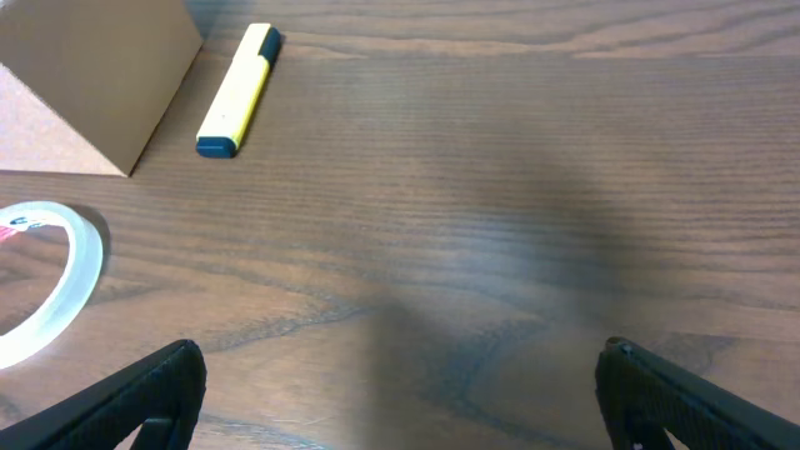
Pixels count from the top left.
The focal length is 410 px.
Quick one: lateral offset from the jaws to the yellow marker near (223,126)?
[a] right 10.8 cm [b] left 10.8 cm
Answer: [b]
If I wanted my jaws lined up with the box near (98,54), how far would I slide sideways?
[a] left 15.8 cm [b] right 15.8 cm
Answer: [a]
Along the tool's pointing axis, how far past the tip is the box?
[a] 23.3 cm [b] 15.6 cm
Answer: [b]
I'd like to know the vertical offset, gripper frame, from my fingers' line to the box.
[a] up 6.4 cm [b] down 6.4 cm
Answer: [a]
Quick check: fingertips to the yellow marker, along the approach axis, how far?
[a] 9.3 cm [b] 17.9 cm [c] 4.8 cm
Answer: [b]
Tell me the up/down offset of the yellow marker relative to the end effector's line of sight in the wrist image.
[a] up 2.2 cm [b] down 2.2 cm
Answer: [a]
